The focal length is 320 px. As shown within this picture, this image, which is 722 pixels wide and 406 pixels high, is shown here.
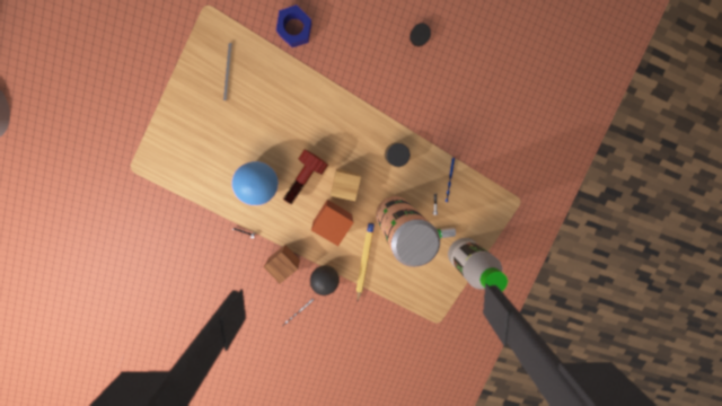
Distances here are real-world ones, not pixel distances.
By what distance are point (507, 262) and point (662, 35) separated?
4.156 feet

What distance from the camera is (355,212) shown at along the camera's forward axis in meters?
0.460

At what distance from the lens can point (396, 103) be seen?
1.422ft

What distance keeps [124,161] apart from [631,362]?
199.9 cm

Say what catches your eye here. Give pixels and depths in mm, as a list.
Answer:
- ball (255, 183): 384 mm
- can (407, 232): 331 mm
- cylinder (397, 155): 425 mm
- bolt (305, 174): 416 mm
- cube (345, 185): 417 mm
- block (332, 222): 414 mm

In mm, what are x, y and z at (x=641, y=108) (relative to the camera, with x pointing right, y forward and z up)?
(1045, 1192, 351)

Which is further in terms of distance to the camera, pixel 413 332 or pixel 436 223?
pixel 413 332

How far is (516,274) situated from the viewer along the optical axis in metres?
0.506

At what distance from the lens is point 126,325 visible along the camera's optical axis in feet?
1.536

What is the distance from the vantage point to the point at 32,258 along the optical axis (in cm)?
43.6

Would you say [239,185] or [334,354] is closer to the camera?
[239,185]

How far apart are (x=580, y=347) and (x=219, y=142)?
167.2 centimetres

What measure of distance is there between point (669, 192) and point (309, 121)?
155.5 centimetres

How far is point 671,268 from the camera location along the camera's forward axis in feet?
4.449

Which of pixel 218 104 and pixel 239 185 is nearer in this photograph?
pixel 239 185

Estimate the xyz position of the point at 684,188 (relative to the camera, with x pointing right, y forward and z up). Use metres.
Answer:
(1.293, 1.280, 0.056)

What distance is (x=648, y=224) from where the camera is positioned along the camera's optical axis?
130.1cm

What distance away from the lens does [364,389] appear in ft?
1.732
